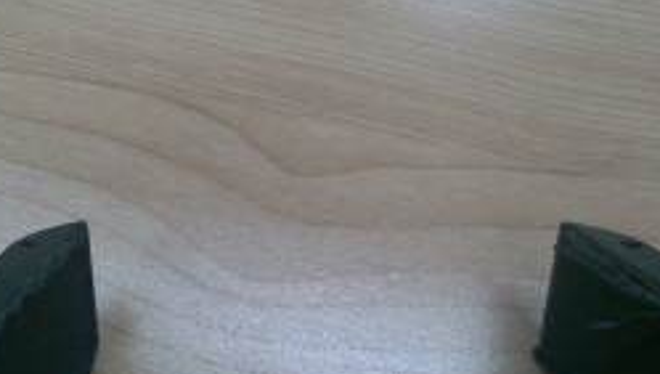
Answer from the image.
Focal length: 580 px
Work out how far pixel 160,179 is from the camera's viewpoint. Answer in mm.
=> 117 millimetres
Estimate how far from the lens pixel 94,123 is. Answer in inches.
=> 4.8 inches
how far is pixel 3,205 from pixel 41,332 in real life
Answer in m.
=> 0.054 metres
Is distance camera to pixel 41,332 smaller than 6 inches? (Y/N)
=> Y
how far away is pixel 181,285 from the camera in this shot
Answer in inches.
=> 4.2 inches
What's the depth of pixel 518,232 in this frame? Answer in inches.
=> 4.6 inches
